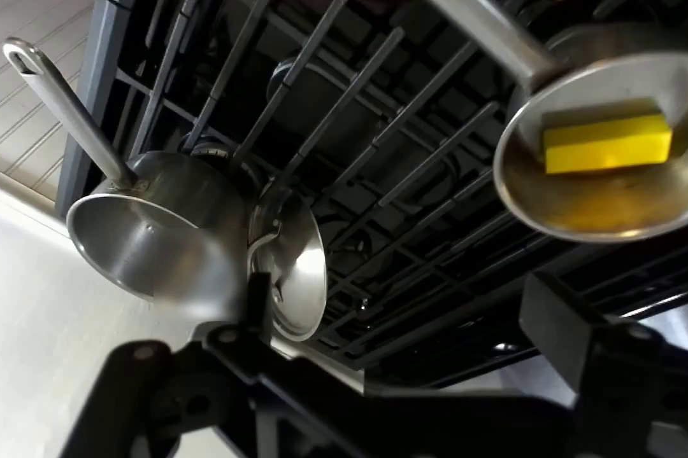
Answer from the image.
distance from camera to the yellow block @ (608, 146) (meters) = 0.353
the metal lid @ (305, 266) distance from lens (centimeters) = 50.4
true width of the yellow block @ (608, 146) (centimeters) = 3.8
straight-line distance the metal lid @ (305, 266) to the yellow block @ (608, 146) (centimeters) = 29.4
